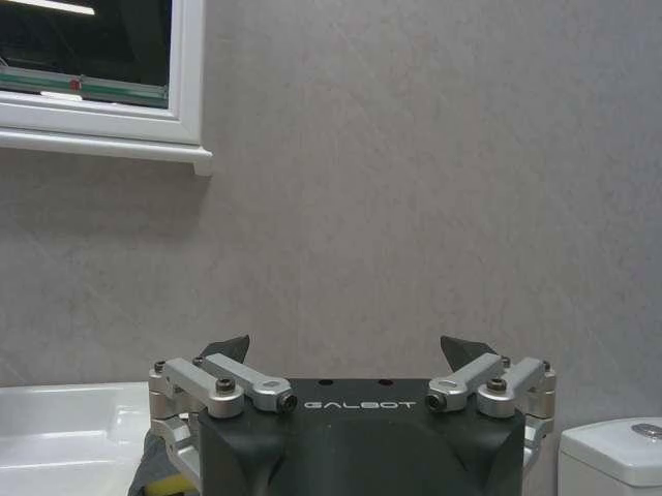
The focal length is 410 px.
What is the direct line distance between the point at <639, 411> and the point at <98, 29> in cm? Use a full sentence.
The actual distance between the point at <639, 411> and the point at <98, 29> is close to 138.8 centimeters.
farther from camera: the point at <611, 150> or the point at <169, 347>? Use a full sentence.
Between the point at <611, 150> and the point at <169, 347>, the greater distance from the camera belongs to the point at <611, 150>.
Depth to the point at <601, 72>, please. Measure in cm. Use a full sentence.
The point at <601, 72> lies at roughly 98.7 centimeters from the camera.
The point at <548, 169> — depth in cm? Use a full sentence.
From the lens, the point at <548, 169> is about 93.4 centimeters away.
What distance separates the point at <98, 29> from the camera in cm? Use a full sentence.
In camera coordinates, the point at <98, 29> has a depth of 63.3 centimeters.
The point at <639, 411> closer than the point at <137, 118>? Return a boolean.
False
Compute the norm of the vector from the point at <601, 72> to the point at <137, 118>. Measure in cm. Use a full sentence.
In the real scene, the point at <601, 72> and the point at <137, 118> are separated by 106.8 centimeters, point to point.
